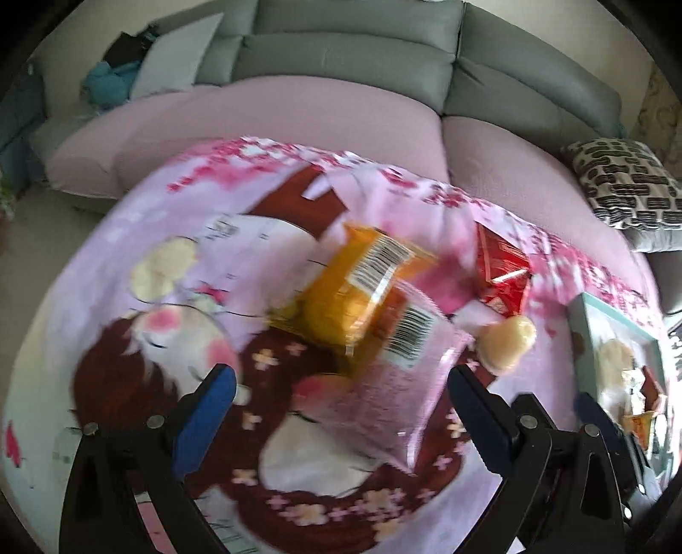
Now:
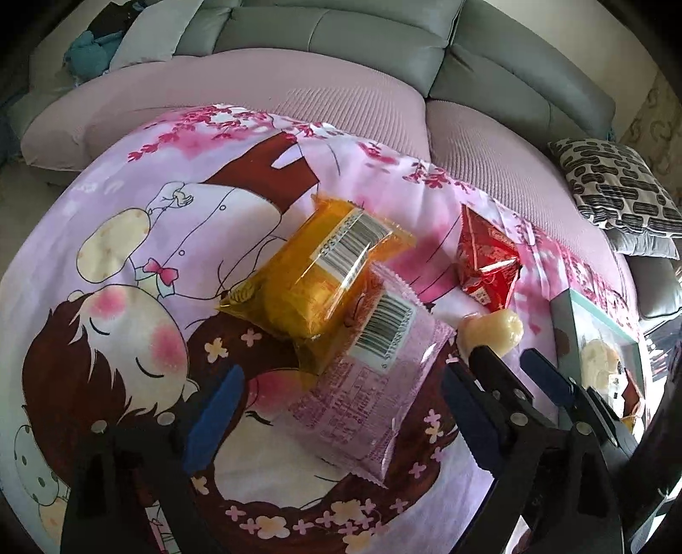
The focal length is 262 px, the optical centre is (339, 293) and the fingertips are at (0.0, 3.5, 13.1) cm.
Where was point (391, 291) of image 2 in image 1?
[414, 304]
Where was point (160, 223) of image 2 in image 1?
[207, 251]
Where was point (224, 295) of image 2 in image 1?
[271, 312]
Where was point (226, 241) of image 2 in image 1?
[269, 266]
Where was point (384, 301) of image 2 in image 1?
[408, 312]
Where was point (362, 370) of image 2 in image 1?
[391, 370]
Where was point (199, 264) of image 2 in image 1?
[246, 286]
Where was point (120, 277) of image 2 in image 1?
[174, 297]
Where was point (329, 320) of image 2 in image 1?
[363, 330]
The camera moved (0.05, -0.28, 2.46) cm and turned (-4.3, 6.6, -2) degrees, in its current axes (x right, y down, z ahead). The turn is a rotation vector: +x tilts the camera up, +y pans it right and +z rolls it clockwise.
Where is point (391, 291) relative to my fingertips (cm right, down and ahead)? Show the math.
In image 1: (414, 304)
Lens distortion: small
Corrected for the turn = (414, 304) rotated by (4.3, -6.6, 2) degrees = (382, 286)
Parallax in x = 382 - 391 = -9 px, too small to triangulate
Depth by eye ≈ 13.2 cm
Right of the camera = (x - centre x) × depth / focal length = (391 - 339) × 13.2 / 262 = 2.6 cm
Down from the camera = (y - centre y) × depth / focal length = (291 - 293) × 13.2 / 262 = -0.1 cm
Offset = (right, down, depth) - fingertips = (2.6, -0.1, 13.2) - (0.0, 3.5, 13.1) = (2.6, -3.6, 0.1) cm
Would the fingertips close on that exact spot? no
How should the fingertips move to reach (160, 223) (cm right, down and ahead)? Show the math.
In image 1: (207, 251)
Lens distortion: too large to triangulate
Depth by eye ≈ 14.2 cm
Right of the camera ≈ -12.1 cm
Down from the camera ≈ -4.7 cm
Offset = (right, down, depth) - fingertips = (-12.1, -4.7, 14.2) - (0.0, 3.5, 13.1) = (-12.1, -8.2, 1.1) cm
Would the fingertips close on that exact spot? no
